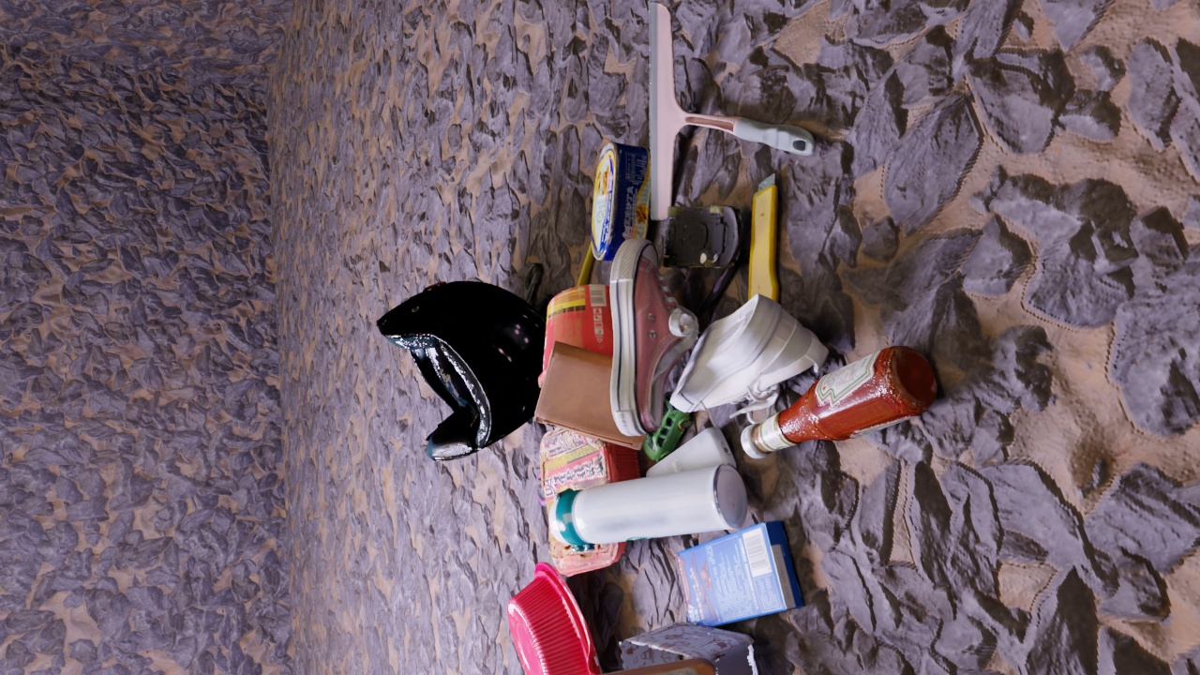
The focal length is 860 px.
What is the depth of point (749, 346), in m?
0.814
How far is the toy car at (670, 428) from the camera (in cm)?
99.7
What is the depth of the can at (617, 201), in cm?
106.8
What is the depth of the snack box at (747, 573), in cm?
88.7
